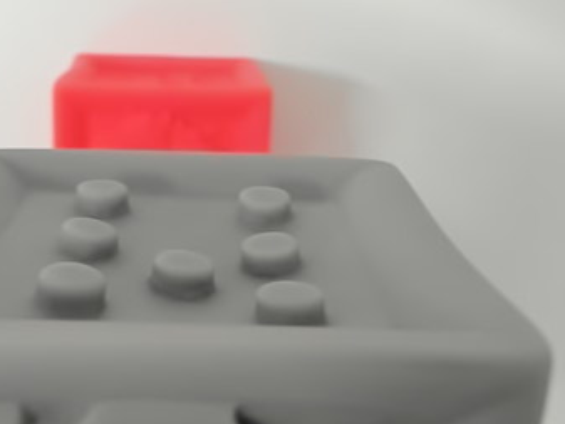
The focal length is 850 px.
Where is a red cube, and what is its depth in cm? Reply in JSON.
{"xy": [118, 101], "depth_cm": 20.9}
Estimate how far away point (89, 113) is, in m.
0.210
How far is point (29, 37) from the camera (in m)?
0.255
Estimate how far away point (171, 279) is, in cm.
7.8
